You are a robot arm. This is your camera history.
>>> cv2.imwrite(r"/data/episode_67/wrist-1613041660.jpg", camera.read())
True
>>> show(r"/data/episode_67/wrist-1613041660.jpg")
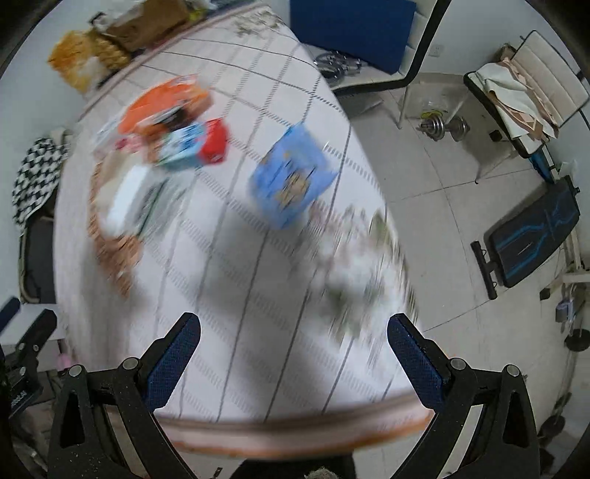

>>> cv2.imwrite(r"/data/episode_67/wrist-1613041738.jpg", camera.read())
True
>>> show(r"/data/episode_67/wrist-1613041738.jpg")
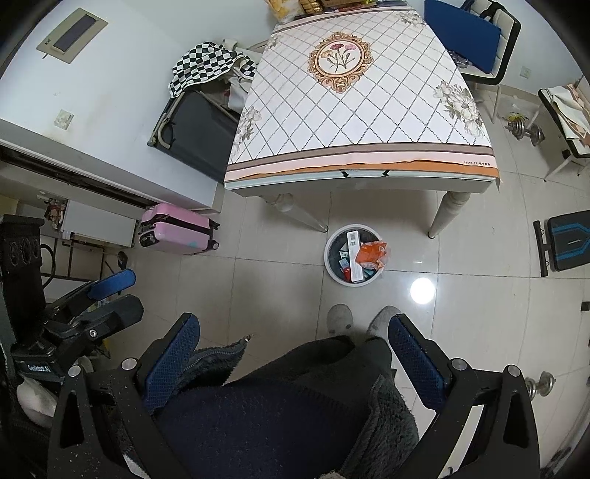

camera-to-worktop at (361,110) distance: 47.1 cm
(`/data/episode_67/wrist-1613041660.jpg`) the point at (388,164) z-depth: 98.7 cm
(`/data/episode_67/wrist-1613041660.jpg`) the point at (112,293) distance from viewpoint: 27.8 cm
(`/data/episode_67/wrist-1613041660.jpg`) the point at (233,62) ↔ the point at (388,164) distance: 90.7 cm
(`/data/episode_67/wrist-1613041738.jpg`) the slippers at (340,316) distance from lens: 111.1 cm
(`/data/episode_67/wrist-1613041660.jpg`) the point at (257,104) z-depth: 26.8 cm
